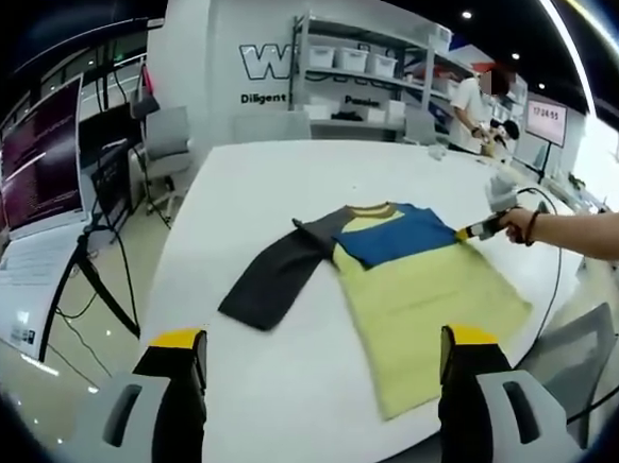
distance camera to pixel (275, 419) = 18 centimeters
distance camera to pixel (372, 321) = 28 centimeters
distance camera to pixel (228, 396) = 19 centimeters
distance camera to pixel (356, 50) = 167 centimeters
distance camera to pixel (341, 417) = 18 centimeters
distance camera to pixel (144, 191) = 195 centimeters
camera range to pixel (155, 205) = 190 centimeters
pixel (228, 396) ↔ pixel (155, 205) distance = 230 centimeters
